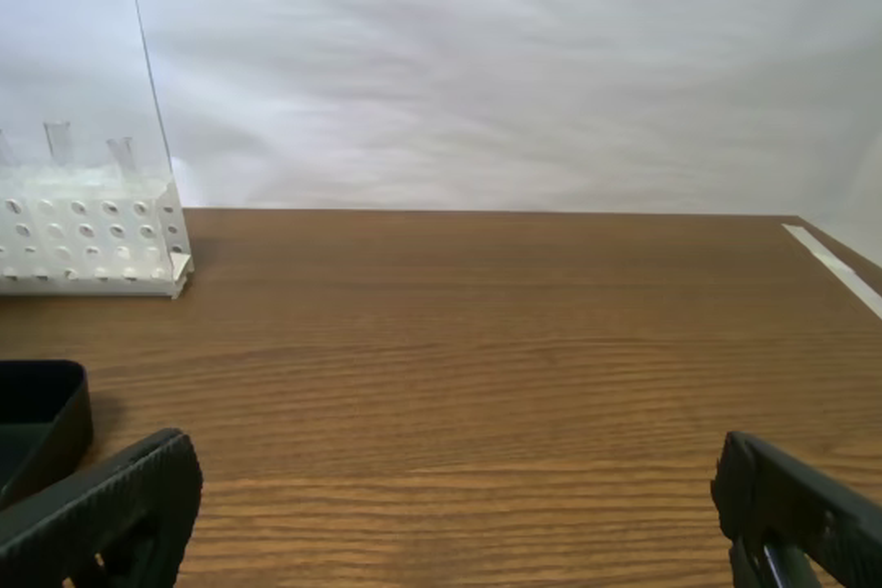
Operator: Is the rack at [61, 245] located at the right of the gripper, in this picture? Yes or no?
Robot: No
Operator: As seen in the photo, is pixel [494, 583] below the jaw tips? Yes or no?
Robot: Yes.
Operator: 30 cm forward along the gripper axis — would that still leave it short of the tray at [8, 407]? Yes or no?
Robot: No
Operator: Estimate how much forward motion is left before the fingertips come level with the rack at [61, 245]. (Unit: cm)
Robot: The remaining forward travel before the fingers are even with the rack at [61, 245] is 27.4 cm.
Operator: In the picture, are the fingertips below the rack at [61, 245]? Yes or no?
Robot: Yes.
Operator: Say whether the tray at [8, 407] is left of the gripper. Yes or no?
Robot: Yes
